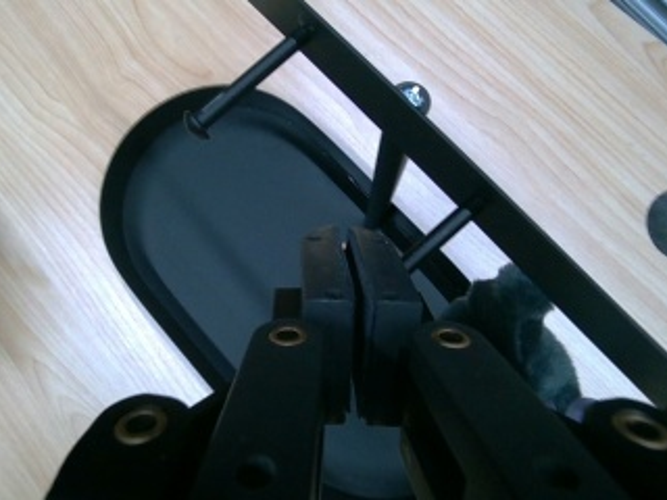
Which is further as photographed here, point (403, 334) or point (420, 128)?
point (420, 128)

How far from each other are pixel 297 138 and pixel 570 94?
0.19 m

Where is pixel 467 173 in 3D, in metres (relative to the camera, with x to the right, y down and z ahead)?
(0.032, -0.018, 0.112)

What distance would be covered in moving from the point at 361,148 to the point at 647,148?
0.616 ft

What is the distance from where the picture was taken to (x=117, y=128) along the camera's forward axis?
31.7 cm

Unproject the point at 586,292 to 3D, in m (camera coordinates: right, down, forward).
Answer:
(0.058, 0.010, 0.107)

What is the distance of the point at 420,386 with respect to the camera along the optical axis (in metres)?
0.07

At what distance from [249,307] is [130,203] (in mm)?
111

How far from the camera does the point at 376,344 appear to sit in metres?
0.08

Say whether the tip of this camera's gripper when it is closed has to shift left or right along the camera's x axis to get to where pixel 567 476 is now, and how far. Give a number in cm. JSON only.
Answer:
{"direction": "right", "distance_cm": 2.3}

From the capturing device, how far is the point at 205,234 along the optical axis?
30.2 centimetres

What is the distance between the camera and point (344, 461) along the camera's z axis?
28.1 centimetres

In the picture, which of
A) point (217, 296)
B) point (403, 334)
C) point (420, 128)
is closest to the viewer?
point (403, 334)

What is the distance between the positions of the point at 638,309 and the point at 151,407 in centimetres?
31.8

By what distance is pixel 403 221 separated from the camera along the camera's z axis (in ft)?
0.95

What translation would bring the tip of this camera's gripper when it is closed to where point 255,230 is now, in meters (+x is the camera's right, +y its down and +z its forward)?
(-0.055, -0.020, 0.189)

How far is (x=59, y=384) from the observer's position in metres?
0.29

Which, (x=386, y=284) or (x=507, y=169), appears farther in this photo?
(x=507, y=169)

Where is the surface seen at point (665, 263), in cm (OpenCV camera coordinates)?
(21.0, 0.9, 29.8)

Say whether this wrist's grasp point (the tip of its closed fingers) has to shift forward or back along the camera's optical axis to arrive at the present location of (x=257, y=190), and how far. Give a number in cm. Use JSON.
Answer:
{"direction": "forward", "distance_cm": 19.3}

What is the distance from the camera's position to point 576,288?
10.8 centimetres

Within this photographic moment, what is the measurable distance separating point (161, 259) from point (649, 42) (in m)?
0.36

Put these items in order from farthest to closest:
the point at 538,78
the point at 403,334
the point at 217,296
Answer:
the point at 538,78
the point at 217,296
the point at 403,334

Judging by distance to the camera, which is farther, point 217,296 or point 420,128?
point 217,296

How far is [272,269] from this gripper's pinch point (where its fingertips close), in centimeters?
19.0

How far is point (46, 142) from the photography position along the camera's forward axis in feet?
1.04

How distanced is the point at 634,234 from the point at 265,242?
238 mm
